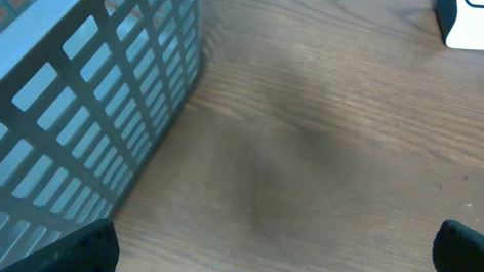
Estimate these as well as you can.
Q1. need to line up on the basket near (73, 90), how much each way
(in cm) Answer in a sentence.
A1. Relative to where the gripper currently aims, the basket near (73, 90) lies 11.6 cm to the left and 0.3 cm up.

Q2. From the tips of the fingers, how far forward along the approach axis is the basket near (73, 90) in cm? Answer in a sentence.
A2. Measured along the approach axis, the fingertips are short of the basket near (73, 90) by 11.0 cm.

